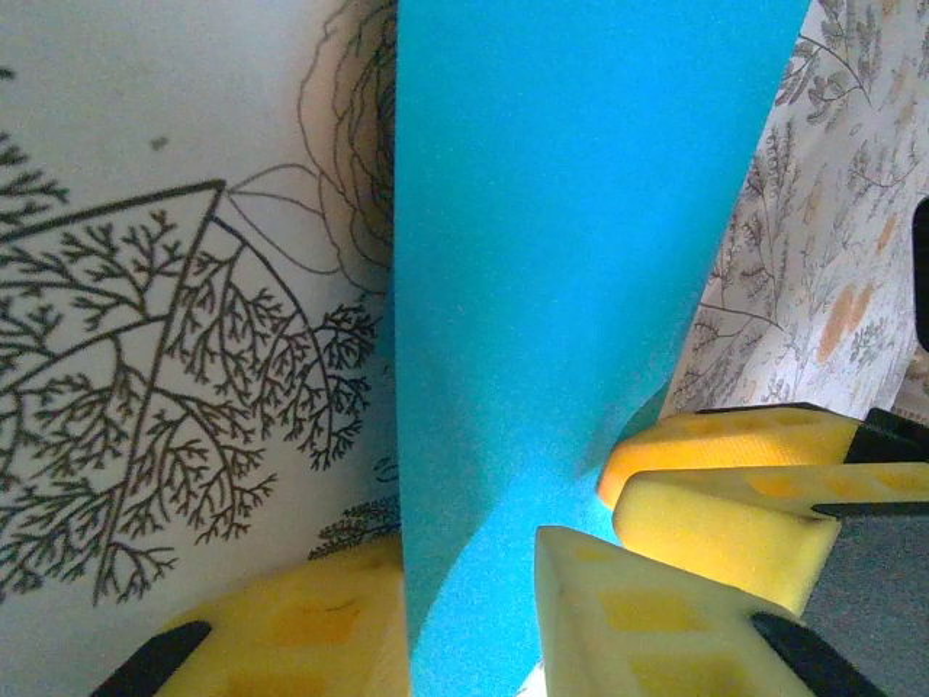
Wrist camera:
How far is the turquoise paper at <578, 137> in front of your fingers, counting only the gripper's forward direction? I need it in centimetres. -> approx. 2.2 centimetres
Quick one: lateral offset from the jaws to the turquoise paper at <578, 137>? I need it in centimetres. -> right 1.5 centimetres
